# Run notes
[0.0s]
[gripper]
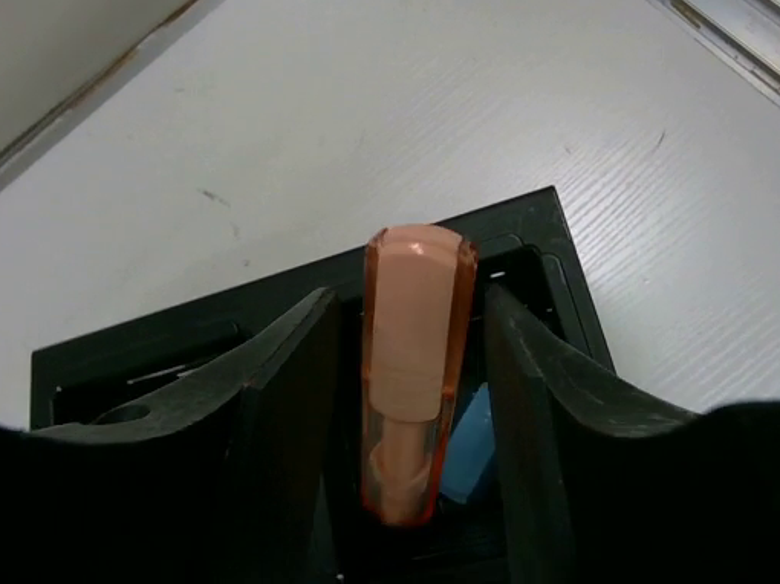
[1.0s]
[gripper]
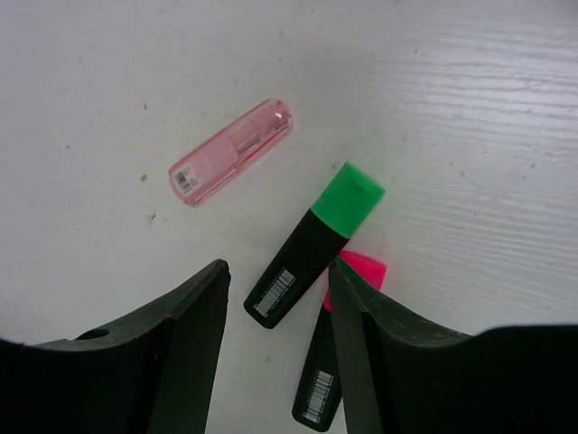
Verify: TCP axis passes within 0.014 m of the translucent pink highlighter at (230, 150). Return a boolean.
False
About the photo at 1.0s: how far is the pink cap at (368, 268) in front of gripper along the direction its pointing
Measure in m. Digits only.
0.018
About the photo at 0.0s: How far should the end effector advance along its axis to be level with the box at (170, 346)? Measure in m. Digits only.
0.011
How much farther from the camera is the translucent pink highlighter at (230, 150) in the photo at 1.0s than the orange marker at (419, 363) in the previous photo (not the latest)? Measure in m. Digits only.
0.066
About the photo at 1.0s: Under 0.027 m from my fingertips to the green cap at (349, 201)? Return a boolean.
False
